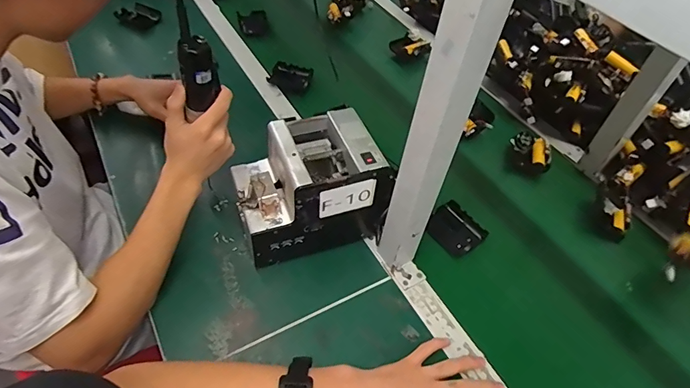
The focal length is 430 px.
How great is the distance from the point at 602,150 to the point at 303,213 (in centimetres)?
53.9

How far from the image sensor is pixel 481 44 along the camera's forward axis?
0.357 metres

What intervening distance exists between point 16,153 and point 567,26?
936 mm

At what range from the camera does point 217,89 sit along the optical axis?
564 millimetres

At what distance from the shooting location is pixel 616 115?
69.7 cm

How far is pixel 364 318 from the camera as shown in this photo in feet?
1.809

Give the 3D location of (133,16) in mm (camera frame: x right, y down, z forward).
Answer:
(-470, -394, 961)

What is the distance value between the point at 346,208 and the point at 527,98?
0.486 metres

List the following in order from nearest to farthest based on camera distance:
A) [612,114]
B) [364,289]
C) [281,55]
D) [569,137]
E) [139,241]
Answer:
1. [139,241]
2. [364,289]
3. [612,114]
4. [569,137]
5. [281,55]

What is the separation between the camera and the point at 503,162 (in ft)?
2.565

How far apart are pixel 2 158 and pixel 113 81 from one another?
0.330 m

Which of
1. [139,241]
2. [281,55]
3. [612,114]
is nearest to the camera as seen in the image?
[139,241]

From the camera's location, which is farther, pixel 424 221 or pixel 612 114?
pixel 612 114

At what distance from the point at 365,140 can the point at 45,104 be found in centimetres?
52.6

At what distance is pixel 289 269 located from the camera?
0.594m

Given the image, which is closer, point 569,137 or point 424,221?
point 424,221

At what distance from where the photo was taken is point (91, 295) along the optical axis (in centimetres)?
46.5

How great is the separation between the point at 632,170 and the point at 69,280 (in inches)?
33.05

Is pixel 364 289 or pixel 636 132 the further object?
pixel 636 132

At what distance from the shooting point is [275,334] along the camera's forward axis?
530 millimetres

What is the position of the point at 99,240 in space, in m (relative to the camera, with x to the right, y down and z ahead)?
(-0.397, 0.075, 0.701)

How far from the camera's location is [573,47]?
804 millimetres

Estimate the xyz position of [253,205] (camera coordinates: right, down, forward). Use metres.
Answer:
(-0.118, 0.015, 0.556)
